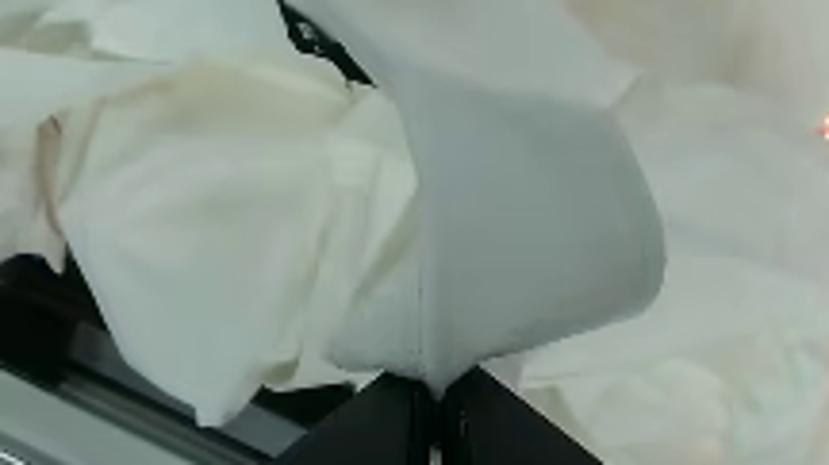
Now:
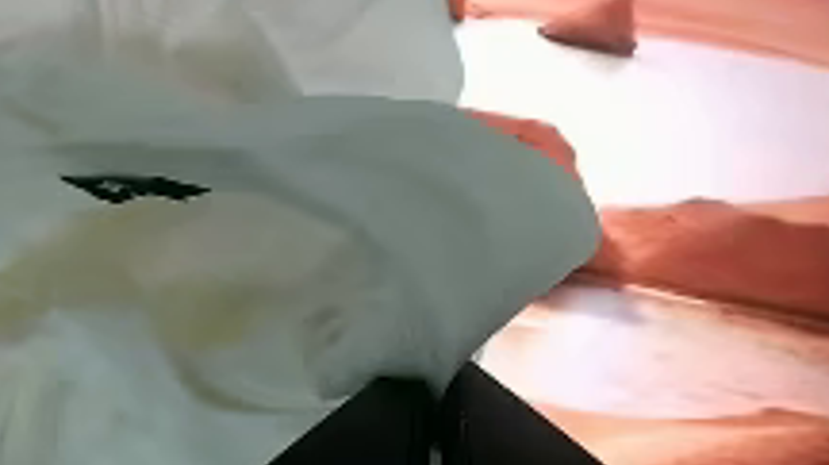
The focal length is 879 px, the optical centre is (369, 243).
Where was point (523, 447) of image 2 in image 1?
on the gripper
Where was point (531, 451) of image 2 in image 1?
on the gripper
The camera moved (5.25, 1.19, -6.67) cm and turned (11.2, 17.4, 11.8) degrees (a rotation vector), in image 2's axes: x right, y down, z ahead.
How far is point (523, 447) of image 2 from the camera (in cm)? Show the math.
Same point in image 1: it moves with the camera, so can't triangulate
Estimated depth ≈ 12.7 cm
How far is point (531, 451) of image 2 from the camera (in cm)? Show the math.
Same point in image 1: it moves with the camera, so can't triangulate
Estimated depth ≈ 12.6 cm
